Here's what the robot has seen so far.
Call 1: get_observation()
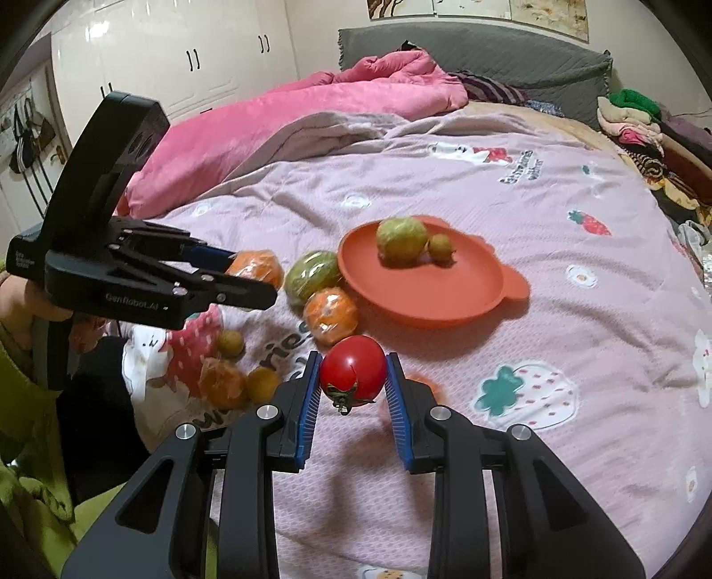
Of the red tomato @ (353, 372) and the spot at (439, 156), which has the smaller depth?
The red tomato @ (353, 372).
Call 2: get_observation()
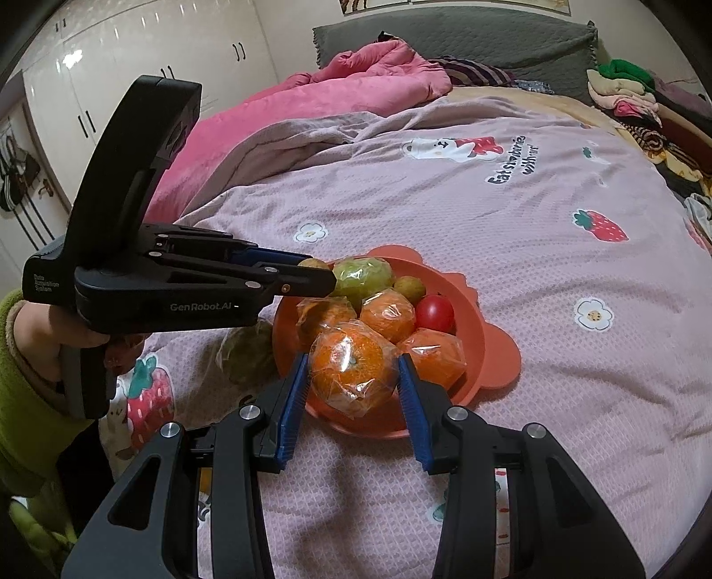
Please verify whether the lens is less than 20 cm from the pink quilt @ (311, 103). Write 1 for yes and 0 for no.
0
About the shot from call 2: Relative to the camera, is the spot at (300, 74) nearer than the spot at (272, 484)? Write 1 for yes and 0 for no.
0
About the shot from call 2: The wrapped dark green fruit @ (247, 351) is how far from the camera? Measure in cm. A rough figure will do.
17 cm.
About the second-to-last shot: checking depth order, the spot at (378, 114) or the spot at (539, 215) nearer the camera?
The spot at (539, 215).
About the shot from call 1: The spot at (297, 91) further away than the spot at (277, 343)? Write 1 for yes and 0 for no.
1
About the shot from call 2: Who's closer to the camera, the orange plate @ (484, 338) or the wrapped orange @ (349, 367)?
The wrapped orange.
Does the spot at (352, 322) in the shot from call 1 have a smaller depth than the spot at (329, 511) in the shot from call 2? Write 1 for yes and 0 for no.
0
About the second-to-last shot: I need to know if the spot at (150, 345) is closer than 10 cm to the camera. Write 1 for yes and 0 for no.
0
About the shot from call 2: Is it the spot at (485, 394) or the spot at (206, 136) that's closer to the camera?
The spot at (485, 394).
